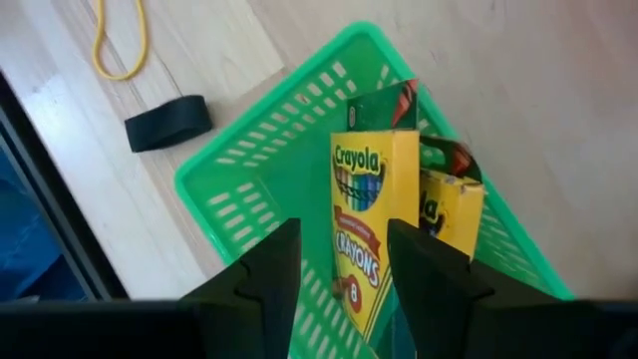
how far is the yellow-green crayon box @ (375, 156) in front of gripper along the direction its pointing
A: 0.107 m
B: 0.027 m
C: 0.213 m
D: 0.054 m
B

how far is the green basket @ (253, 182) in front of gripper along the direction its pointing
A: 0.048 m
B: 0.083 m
B

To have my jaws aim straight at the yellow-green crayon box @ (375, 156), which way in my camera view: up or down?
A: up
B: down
A

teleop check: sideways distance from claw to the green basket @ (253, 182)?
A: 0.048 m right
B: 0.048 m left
B

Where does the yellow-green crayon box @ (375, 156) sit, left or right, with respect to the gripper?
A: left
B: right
B

